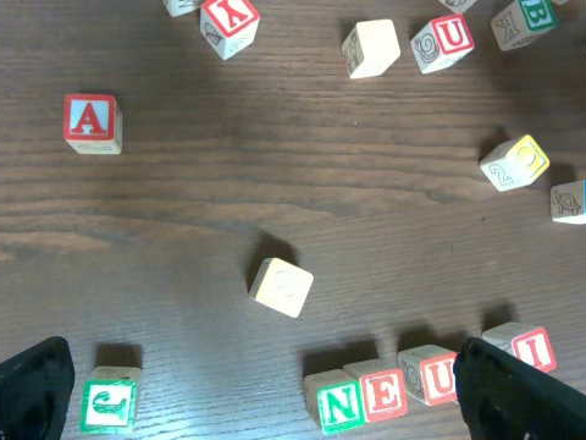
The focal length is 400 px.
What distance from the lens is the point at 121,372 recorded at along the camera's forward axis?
0.242 m

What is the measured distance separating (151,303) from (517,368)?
23.1cm

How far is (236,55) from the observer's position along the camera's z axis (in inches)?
11.71

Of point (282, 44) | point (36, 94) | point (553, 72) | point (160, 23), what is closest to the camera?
point (36, 94)

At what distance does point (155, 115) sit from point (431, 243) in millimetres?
231

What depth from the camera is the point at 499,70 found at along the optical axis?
1.178 feet

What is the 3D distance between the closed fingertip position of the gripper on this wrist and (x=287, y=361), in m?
0.198

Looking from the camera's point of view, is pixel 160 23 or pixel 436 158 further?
pixel 436 158

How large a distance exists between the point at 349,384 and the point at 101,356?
16.3cm

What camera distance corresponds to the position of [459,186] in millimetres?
334

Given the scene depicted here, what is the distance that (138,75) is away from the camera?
27.7 centimetres

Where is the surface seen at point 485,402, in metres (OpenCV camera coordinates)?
(0.038, 0.036, 0.082)

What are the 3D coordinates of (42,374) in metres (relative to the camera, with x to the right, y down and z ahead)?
(-0.055, 0.034, 0.081)

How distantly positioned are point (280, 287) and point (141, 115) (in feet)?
0.510

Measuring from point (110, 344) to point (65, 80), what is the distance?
0.184m

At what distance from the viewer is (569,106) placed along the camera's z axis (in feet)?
1.226

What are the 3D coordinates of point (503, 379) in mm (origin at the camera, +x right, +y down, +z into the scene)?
(39, 30, 77)

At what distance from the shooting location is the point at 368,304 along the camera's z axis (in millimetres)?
302

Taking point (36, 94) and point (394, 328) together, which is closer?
point (36, 94)

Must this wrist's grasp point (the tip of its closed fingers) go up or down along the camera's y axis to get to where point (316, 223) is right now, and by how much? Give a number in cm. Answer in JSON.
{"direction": "up", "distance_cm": 3.2}

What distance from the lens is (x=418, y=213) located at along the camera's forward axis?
1.055 ft

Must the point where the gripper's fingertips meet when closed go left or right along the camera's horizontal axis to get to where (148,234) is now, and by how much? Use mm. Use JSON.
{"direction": "left", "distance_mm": 91}

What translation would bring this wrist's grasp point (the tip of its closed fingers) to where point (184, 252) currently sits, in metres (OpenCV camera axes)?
(-0.066, -0.011, 0.176)

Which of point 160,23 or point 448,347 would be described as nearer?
point 160,23

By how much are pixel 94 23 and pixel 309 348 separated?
0.920 ft

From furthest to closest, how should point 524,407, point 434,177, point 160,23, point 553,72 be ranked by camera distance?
point 553,72
point 434,177
point 160,23
point 524,407

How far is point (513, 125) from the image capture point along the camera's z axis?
0.355 metres
